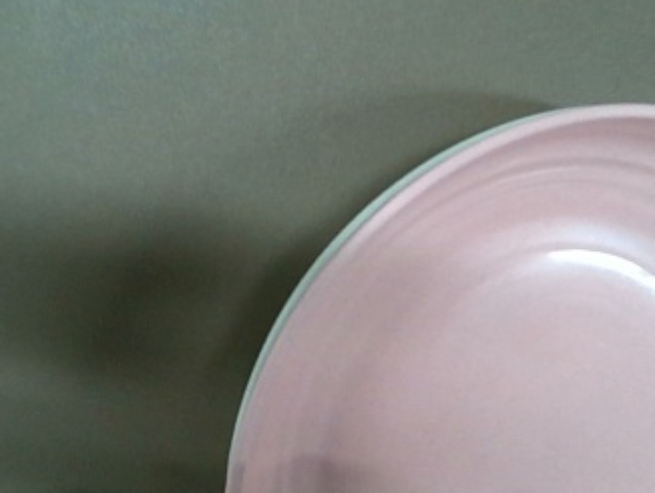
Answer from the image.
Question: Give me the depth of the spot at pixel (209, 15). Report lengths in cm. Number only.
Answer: 18.8

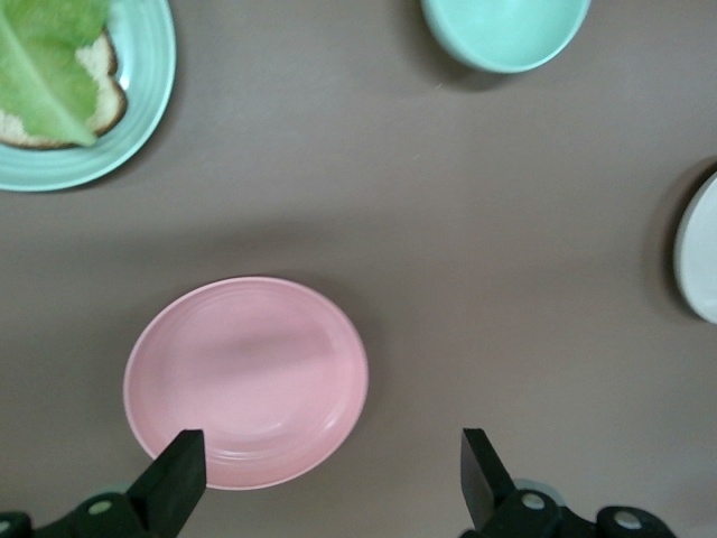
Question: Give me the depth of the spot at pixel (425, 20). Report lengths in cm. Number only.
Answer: 35.4

